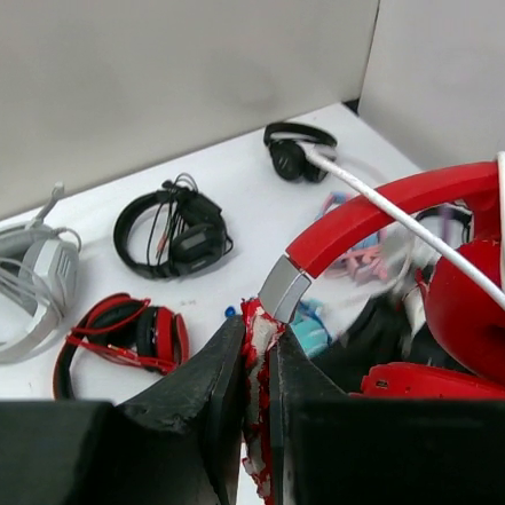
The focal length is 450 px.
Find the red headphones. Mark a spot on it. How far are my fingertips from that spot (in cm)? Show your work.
Where the fingertips would meet: pixel (258, 329), depth ≈ 14.9 cm
Red headphones: pixel (123, 323), depth ≈ 57.4 cm
Ahead = object depth - fingertip depth = 57.4 - 14.9 = 42.5 cm
Right of the fingertips ≈ -19.1 cm
Down from the fingertips ≈ 4.0 cm
Distance = √(ahead² + right² + down²) = √(42.5² + (-19.1)² + 4.0²) = 46.8 cm
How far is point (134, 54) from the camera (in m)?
0.681
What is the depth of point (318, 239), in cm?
11.6
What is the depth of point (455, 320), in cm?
13.8
